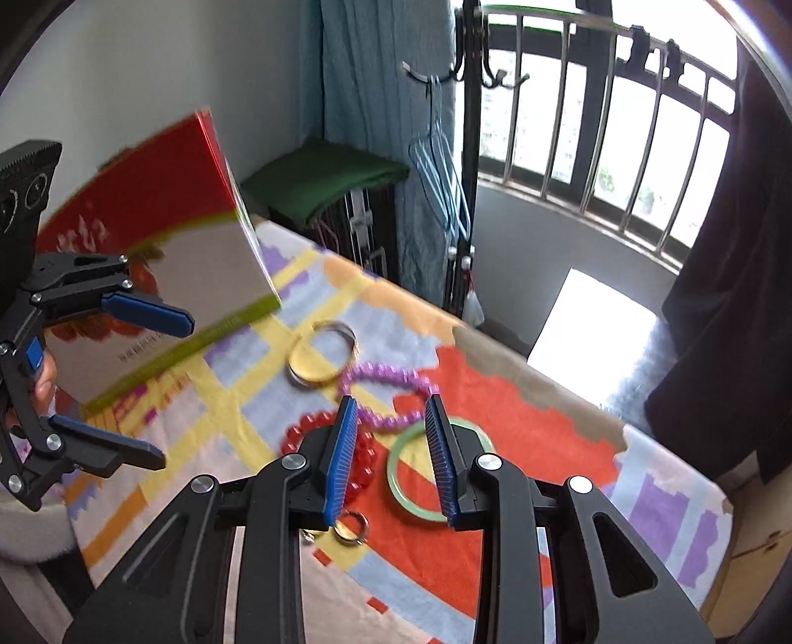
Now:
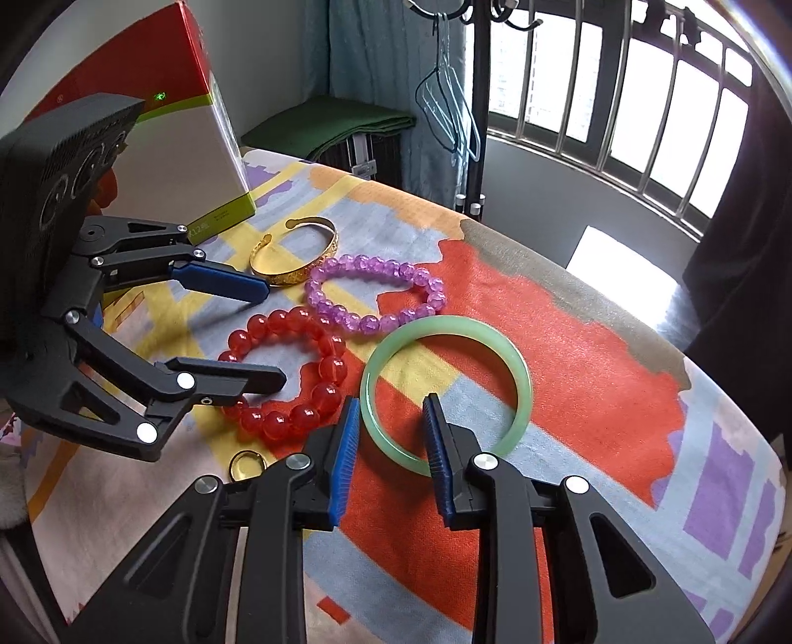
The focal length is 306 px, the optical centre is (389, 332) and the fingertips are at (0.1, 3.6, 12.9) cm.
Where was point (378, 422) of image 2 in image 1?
[400, 489]
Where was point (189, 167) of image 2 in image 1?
[223, 273]
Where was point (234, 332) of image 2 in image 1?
[290, 427]
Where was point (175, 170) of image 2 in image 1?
[211, 275]
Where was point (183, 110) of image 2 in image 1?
[213, 226]
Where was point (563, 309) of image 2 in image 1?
[527, 401]
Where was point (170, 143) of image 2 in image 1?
[204, 253]
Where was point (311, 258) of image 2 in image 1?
[339, 363]
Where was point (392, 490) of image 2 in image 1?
[411, 529]
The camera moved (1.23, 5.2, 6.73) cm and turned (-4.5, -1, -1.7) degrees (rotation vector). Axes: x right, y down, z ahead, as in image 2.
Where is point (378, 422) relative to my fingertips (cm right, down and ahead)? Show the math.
Same point in image 1: (400, 489)
Lens distortion: too large to triangulate
Depth by eye ≈ 12.5 cm
Right of the camera = (x - centre x) × depth / focal length = (378 - 389) × 12.5 / 306 = -0.4 cm
Down from the camera = (y - centre y) × depth / focal length = (422 - 332) × 12.5 / 306 = 3.7 cm
From the fingertips = (right, down, depth) - fingertips = (-0.4, 3.7, 12.5) - (0.1, 3.6, 12.9) = (-0.5, 0.1, -0.4) cm
If I closed now, would that point be between the fingertips? yes
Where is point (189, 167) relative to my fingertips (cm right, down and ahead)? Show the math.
Same point in image 1: (223, 273)
Lens distortion: too large to triangulate
Depth by eye ≈ 17.3 cm
Right of the camera ≈ -15.4 cm
Down from the camera ≈ -12.8 cm
From the fingertips = (right, down, depth) - fingertips = (-15.4, -12.8, 17.3) - (0.1, 3.6, 12.9) = (-15.5, -16.4, 4.4) cm
If I closed now, would that point be between the fingertips? no
